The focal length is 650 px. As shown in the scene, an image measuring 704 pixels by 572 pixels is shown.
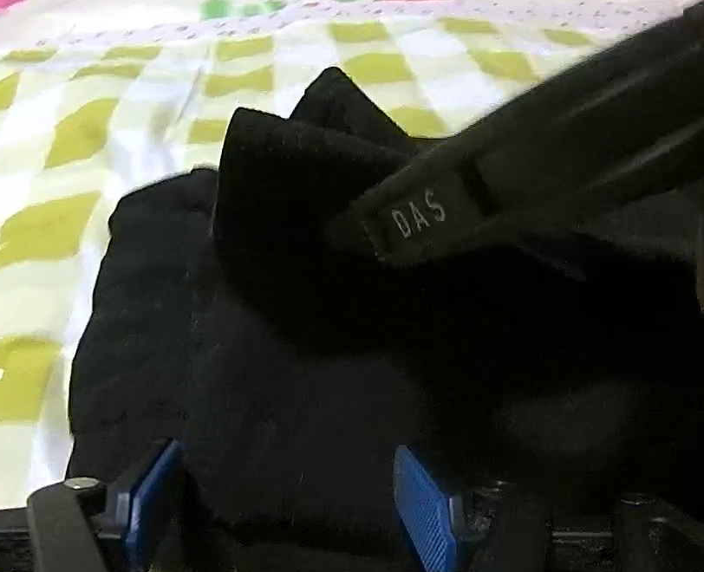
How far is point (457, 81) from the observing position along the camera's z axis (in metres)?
0.460

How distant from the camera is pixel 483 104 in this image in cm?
42.5

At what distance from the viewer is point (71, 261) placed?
10.99 inches

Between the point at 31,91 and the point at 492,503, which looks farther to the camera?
the point at 31,91

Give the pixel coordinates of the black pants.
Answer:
[368, 360]

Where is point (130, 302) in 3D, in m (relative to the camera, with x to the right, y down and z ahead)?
(-0.074, 0.005, 0.208)

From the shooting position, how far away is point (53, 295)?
263 mm

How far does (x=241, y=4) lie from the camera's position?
0.700 meters

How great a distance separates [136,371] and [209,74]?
0.368 m

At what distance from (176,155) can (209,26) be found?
0.342m

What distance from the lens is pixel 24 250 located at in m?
0.292

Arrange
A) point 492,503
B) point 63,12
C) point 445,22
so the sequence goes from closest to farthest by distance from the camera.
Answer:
point 492,503, point 445,22, point 63,12

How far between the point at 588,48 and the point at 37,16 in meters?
0.723

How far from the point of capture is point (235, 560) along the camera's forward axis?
0.146 m

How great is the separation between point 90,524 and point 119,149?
301 mm

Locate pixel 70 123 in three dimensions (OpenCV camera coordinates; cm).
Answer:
(-18.6, -11.0, 39.5)

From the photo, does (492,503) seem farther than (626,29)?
No

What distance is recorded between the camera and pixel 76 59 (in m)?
0.520
